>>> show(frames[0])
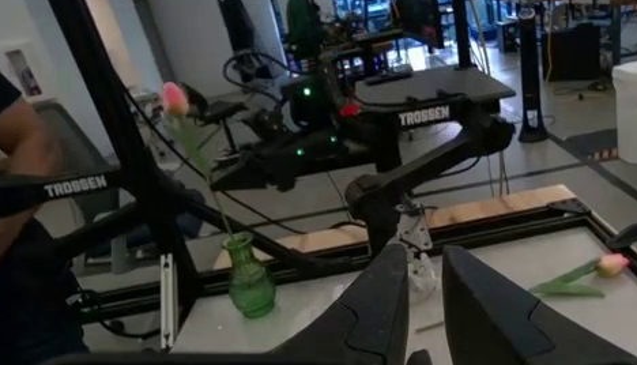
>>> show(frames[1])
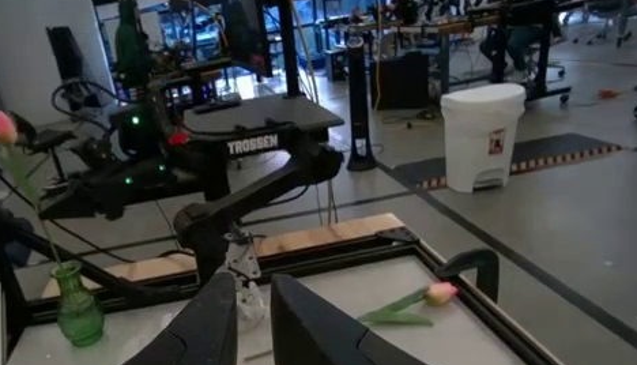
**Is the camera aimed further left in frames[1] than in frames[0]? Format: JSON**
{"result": "no"}

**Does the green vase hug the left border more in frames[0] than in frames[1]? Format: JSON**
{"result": "no"}

